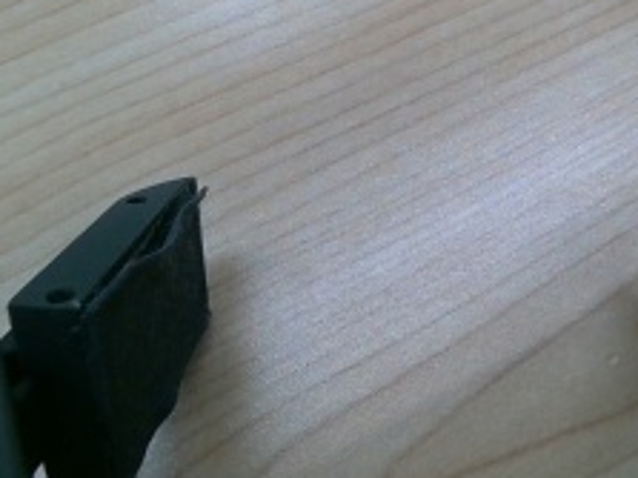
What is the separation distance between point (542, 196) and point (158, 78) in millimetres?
81

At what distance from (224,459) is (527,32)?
0.103m

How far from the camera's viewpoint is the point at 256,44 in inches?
5.23

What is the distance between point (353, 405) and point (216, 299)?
1.18 inches

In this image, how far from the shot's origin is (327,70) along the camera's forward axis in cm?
12.9

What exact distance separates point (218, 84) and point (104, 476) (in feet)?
0.274

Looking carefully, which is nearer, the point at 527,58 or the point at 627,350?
the point at 627,350

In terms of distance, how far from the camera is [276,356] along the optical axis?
106 mm

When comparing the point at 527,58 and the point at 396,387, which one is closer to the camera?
the point at 396,387

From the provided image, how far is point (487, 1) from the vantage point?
133mm

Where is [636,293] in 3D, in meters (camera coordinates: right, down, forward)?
(0.056, 0.010, 0.105)

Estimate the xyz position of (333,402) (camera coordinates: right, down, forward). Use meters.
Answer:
(0.003, 0.026, 0.102)

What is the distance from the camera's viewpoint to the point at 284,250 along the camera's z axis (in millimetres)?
113

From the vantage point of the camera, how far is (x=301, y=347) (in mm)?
106

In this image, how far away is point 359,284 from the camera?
110mm

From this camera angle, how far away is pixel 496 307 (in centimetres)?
10.6

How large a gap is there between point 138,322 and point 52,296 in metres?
0.010

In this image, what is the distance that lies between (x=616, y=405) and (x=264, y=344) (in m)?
0.058

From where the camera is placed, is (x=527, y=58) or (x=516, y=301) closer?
(x=516, y=301)

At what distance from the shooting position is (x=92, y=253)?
72mm

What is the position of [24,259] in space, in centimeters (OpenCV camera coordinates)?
(-5.3, 0.3, 11.7)
